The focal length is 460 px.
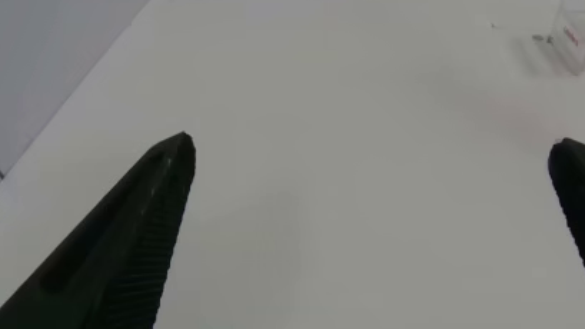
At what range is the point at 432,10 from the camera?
531 mm

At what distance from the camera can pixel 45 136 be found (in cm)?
39.7

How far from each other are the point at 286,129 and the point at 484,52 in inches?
8.94

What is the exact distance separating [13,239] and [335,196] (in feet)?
0.70

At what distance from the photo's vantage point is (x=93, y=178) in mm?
354

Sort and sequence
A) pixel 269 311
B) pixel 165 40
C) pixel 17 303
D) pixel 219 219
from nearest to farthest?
pixel 17 303 < pixel 269 311 < pixel 219 219 < pixel 165 40

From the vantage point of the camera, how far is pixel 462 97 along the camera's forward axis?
39.8 centimetres

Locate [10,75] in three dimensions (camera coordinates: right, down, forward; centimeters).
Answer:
(-21.1, -6.7, 36.3)

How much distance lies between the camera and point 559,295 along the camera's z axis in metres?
0.25

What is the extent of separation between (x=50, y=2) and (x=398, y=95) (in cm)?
30.8

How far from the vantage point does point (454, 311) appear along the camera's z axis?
249 millimetres

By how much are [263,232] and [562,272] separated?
0.18 metres

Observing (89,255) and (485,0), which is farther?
(485,0)

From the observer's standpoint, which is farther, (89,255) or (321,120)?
(321,120)

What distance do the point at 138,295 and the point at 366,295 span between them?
0.20 meters

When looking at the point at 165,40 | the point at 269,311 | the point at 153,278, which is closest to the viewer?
the point at 153,278

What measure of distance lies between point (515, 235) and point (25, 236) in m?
0.32

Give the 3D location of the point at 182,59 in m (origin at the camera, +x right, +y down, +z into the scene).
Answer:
(-0.111, -0.107, 0.481)

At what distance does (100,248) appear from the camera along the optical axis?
0.08 metres

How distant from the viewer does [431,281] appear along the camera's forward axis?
265 mm

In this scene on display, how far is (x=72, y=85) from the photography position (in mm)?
442

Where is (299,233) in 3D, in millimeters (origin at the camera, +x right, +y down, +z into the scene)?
(5, 45, 299)
